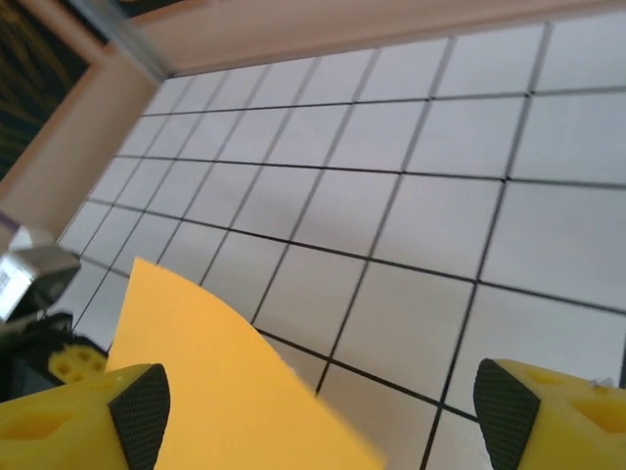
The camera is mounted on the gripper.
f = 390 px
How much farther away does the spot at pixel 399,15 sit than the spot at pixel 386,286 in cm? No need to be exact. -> Roughly 16 cm farther from the camera.
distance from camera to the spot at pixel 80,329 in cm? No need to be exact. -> Close to 54 cm.
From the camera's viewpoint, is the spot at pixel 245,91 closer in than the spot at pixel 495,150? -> No
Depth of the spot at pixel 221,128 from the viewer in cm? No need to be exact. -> The depth is 61 cm.
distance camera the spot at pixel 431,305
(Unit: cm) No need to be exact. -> Looks like 32 cm.
